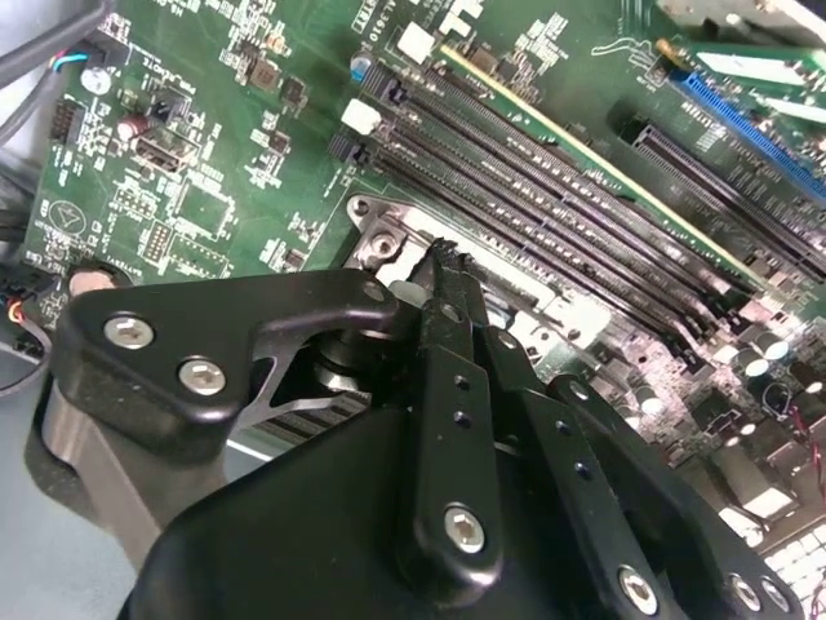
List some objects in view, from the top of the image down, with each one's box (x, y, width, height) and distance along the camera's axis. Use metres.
- green expansion card: [25, 0, 801, 462]; 0.161 m
- green motherboard: [25, 0, 801, 332]; 0.164 m
- blue expansion slot: [670, 70, 156, 130]; 0.141 m
- black RAM slot: [427, 71, 329, 223]; 0.160 m
- black RAM slot: [417, 107, 308, 211]; 0.179 m
- black RAM slot: [623, 124, 203, 159]; 0.150 m
- black RAM slot: [395, 129, 314, 208]; 0.166 m
- black RAM slot: [378, 150, 306, 191]; 0.161 m

